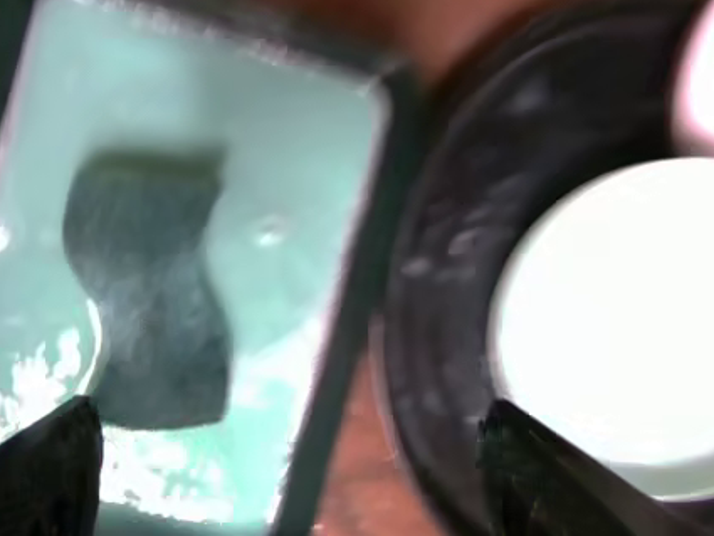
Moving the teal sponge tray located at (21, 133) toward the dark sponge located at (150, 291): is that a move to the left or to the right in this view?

Right.

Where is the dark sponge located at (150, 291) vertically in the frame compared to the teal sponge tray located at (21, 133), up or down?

Down.

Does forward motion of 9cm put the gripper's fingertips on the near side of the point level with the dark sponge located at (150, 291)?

Yes.

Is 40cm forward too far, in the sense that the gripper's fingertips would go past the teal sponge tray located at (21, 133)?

Yes.

